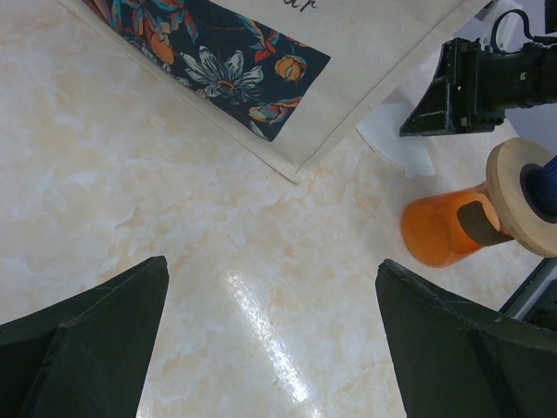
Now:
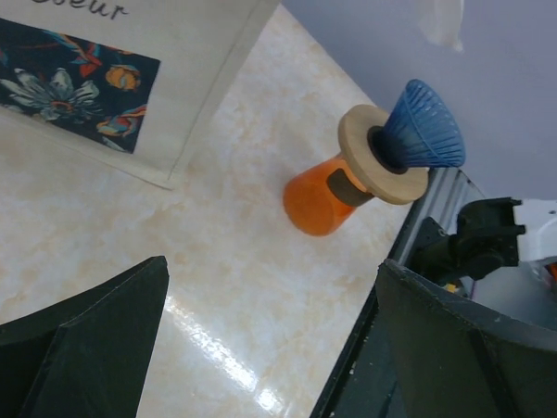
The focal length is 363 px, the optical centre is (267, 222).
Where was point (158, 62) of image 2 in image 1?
[327, 58]
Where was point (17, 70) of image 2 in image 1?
[201, 48]
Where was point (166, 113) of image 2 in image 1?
[316, 109]
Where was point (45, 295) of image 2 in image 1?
[170, 251]
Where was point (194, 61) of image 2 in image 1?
[362, 63]
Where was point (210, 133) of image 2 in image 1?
[343, 138]
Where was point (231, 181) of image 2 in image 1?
[353, 188]
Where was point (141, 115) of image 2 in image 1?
[293, 106]
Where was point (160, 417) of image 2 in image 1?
[239, 395]
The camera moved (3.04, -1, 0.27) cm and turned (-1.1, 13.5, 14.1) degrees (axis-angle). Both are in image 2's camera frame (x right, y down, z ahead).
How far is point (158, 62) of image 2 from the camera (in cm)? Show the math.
In image 1: (327, 58)
Lens distortion: small
Without the rotation = (327, 58) rotated by (1.1, -13.5, -14.1) degrees = (199, 50)
Shift in x = 199 - 158 = 41 px
Pixels from centre = 199 - 267 = -68 px
Depth = (focal length * move right - pixels from centre * move ahead) / shift = (363 * 3.04 - (-68) * 0.27) / 41 = (1103.52 - (-18.36)) / 41 = 1121.88 / 41 = 27.4 cm
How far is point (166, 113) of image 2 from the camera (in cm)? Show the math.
In image 1: (316, 109)
Lens distortion: small
Without the rotation = (316, 109) rotated by (1.1, -13.5, -14.1) degrees = (201, 103)
Shift in x = 201 - 166 = 35 px
Pixels from centre = 201 - 267 = -66 px
Depth = (focal length * move right - pixels from centre * move ahead) / shift = (363 * 3.04 - (-66) * 0.27) / 35 = (1103.52 - (-17.82)) / 35 = 1121.34 / 35 = 32.0 cm
